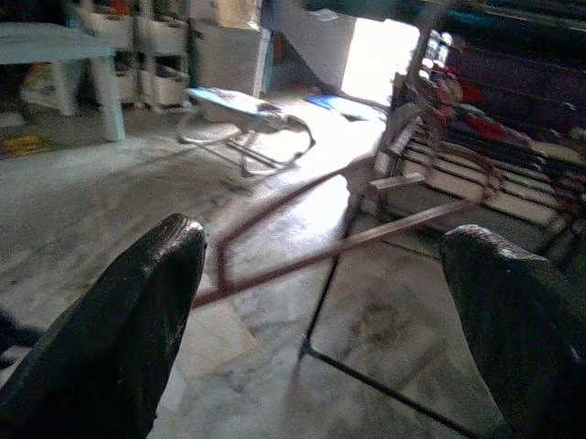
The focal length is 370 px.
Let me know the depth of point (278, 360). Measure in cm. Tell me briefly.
92.0 centimetres.

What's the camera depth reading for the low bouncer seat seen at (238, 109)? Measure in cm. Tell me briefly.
The low bouncer seat seen at (238, 109) sits about 146.8 centimetres away.

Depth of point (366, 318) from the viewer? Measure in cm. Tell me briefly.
I'd estimate 107.7 centimetres.

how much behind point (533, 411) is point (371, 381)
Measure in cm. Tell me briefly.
Roughly 82.4 centimetres.

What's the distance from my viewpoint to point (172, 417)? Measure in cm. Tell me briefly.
78.3 centimetres, roughly.

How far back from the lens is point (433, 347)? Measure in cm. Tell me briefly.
102.5 centimetres.

